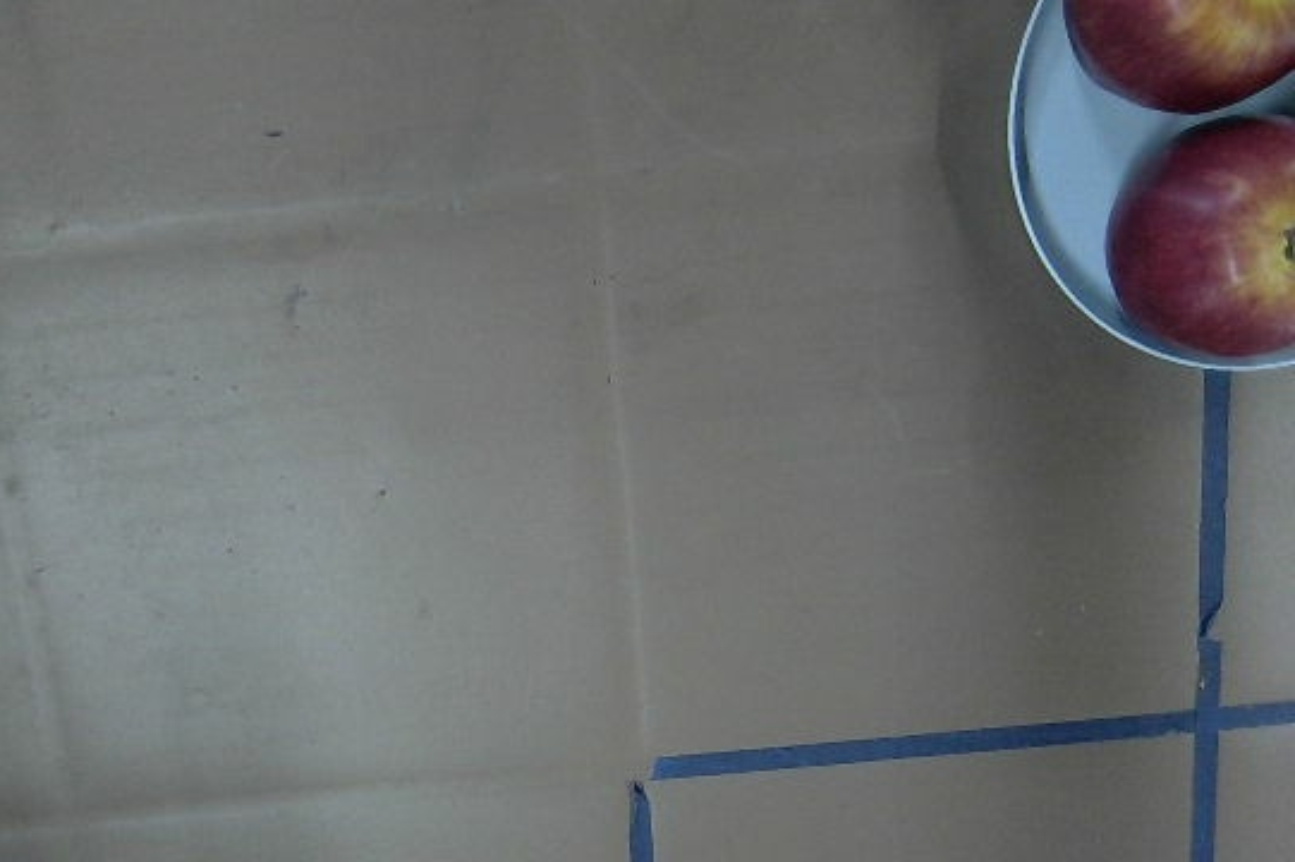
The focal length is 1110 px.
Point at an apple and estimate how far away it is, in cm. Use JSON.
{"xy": [1202, 223], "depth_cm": 35.4}
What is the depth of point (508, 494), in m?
0.444
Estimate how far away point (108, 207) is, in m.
0.422
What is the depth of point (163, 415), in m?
0.439
